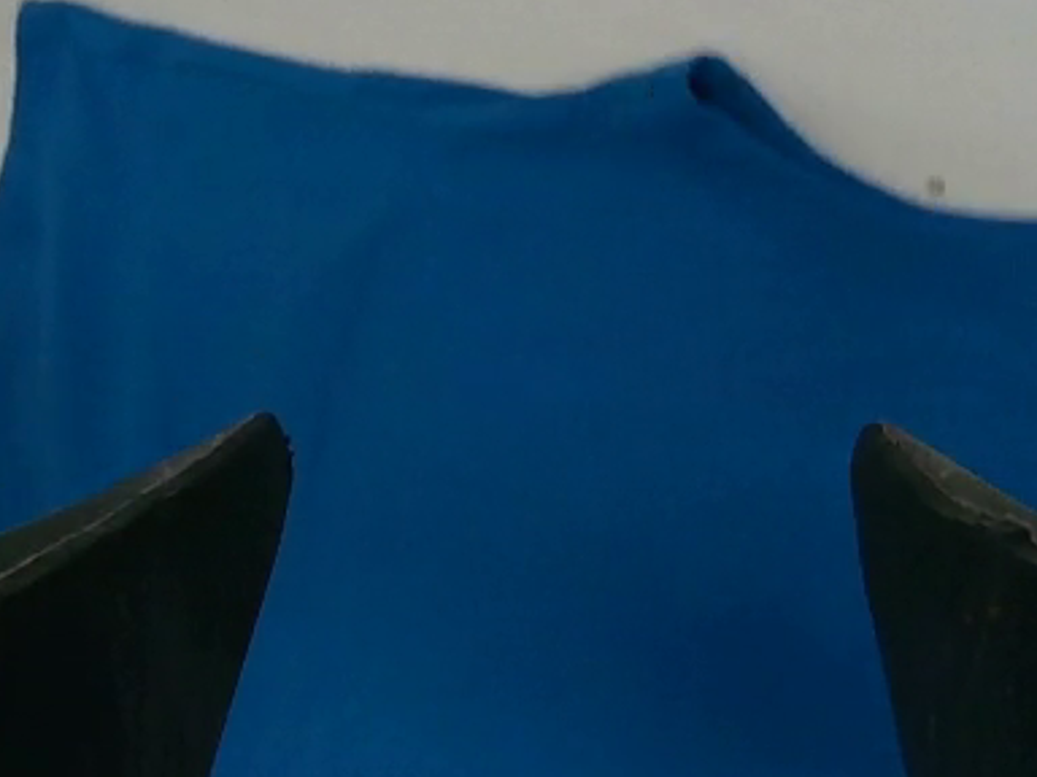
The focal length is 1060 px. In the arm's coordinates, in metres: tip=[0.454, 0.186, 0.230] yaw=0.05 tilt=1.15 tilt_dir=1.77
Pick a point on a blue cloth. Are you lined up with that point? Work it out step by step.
Blue cloth: at (576, 341)
Where the gripper would land if lowered straight down: (804, 530)
Gap right in the picture ≈ -0.080 m
Gap up in the picture ≈ 0.068 m
Picture right, in the arm's axes = (cos(yaw), sin(yaw)) = (cos(0.05), sin(0.05)) = (0.999, 0.050)
Picture up, in the arm's axes = (-sin(yaw), cos(yaw)) = (-0.050, 0.999)
Move = gap right * picture right + gap up * picture up = -0.080 * (0.999, 0.050) + 0.068 * (-0.050, 0.999) = (-0.083, 0.064) m
New position = tip + move = (0.454, 0.186) + (-0.083, 0.064) = (0.371, 0.250) m
Distance to move = sqrt((-0.083)^2 + 0.064^2) = 0.105 m
Lined up (within 0.02 m)? 0.105 >= 0.02, so no
